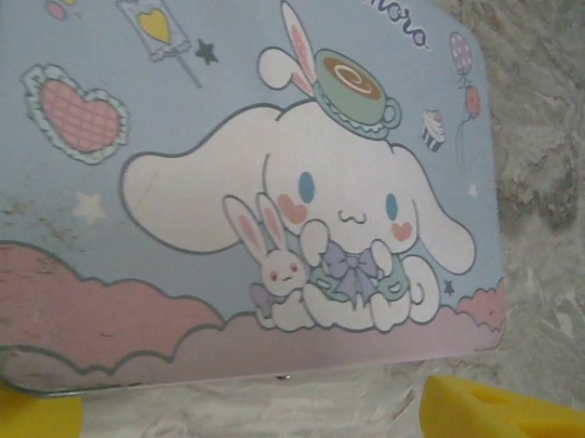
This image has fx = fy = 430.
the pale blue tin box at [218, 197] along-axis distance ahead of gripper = 2 centimeters
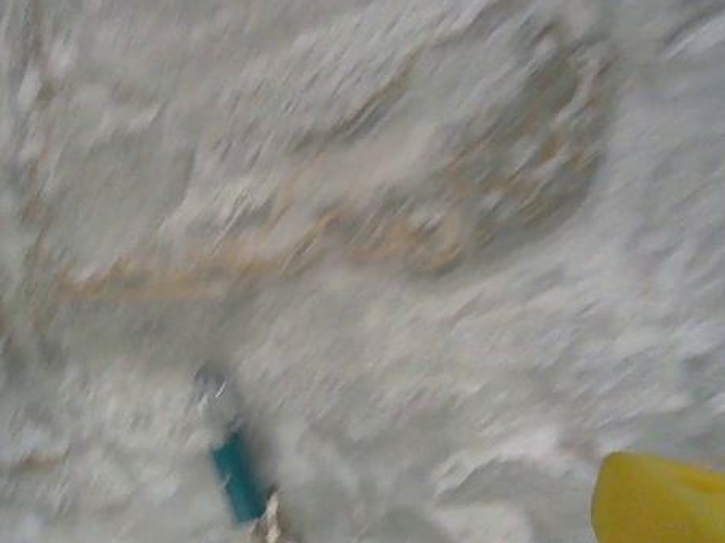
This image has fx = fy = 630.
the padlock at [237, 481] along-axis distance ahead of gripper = 8 centimeters
